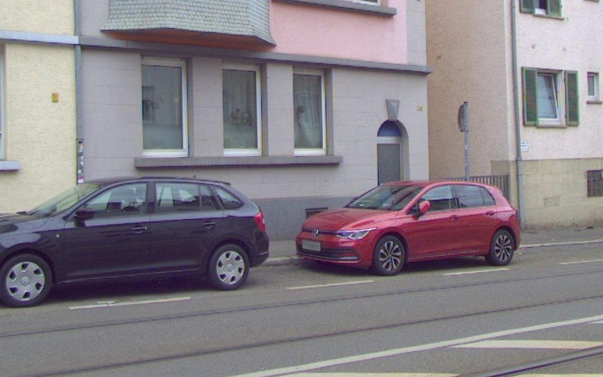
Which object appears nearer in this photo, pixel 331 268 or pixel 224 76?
pixel 331 268

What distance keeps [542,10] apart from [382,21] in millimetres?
5866

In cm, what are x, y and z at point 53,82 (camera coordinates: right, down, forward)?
(-426, -174, 1095)

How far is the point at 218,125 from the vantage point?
42.2ft

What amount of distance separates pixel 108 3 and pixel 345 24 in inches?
216

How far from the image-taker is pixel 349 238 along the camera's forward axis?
10.1 metres

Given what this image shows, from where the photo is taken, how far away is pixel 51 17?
10.9 meters

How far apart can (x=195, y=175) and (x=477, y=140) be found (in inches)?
355

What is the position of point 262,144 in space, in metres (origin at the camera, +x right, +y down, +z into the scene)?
(-0.82, -0.86, 13.56)

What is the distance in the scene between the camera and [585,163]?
20.0 meters

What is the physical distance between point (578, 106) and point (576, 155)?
1.38 meters

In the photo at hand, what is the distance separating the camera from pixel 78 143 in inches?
441

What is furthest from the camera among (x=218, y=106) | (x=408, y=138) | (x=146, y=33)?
(x=408, y=138)

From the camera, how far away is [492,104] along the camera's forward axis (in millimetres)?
18064

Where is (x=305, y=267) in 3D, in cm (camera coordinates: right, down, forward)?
(5, 114, 1005)

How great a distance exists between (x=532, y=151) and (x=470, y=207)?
789 cm

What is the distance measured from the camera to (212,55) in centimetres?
1275

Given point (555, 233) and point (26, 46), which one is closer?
point (26, 46)

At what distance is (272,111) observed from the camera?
13587 millimetres

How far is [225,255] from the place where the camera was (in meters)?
8.62

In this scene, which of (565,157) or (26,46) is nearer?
(26,46)

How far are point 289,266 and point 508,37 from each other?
10.8m

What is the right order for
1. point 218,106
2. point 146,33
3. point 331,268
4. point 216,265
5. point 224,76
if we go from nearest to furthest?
point 216,265 → point 331,268 → point 146,33 → point 218,106 → point 224,76
